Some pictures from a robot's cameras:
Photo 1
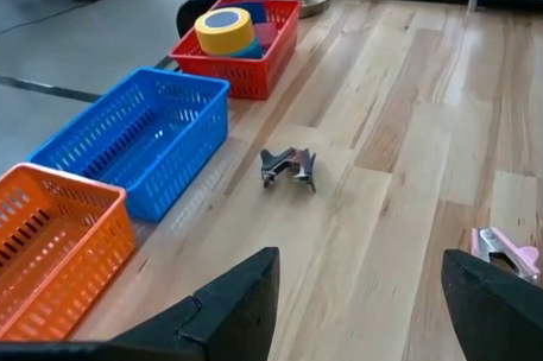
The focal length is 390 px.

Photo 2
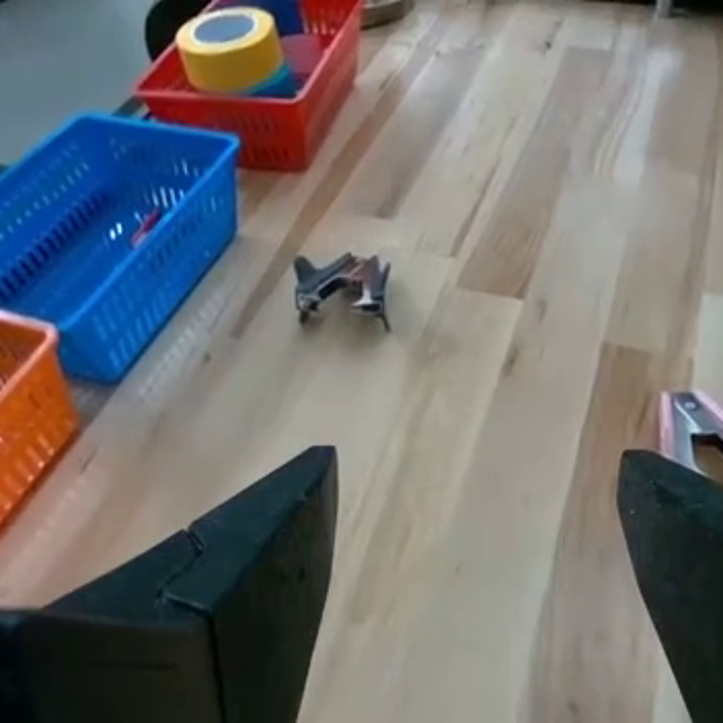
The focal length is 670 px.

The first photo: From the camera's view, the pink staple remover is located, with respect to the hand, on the right.
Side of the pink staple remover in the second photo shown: right.
